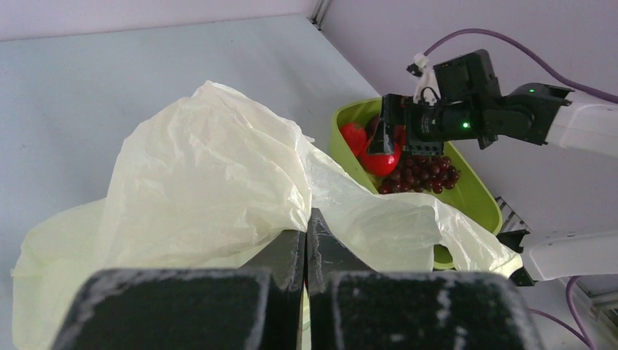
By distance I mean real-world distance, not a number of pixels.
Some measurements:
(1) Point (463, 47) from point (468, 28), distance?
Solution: 39mm.
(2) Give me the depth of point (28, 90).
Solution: 475mm.
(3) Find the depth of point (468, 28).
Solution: 699mm.
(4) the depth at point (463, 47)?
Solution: 722mm.
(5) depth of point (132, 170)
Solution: 156mm.
